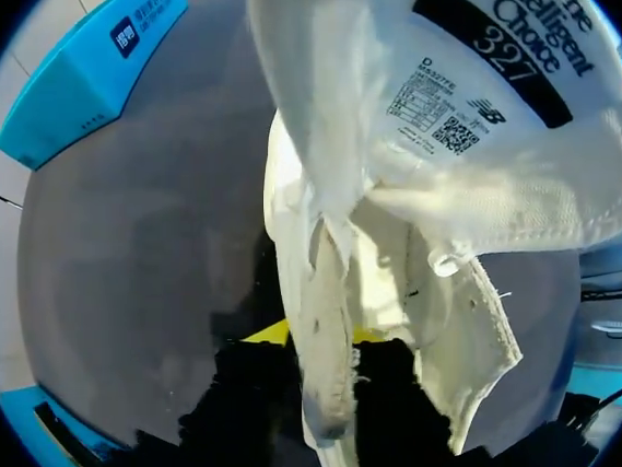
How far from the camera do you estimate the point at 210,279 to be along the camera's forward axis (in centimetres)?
15.6

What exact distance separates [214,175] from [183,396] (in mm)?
188

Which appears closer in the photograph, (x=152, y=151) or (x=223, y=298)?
(x=223, y=298)

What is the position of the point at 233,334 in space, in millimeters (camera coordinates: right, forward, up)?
(-56, 149, -72)

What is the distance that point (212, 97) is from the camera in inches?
7.48

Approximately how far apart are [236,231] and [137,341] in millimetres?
137

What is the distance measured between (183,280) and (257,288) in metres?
0.06

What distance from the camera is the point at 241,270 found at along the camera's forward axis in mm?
158

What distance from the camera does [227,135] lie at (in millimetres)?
180

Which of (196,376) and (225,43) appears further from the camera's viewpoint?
(225,43)

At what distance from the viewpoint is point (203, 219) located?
165 mm

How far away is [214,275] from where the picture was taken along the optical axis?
157 millimetres

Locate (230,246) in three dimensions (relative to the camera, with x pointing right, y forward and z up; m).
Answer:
(-0.059, 0.161, -0.010)

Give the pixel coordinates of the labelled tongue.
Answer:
[494, 106]

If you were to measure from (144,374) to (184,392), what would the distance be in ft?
0.14

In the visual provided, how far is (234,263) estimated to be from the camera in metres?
0.16

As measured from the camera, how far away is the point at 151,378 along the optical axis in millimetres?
135

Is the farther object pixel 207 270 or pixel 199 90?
pixel 199 90
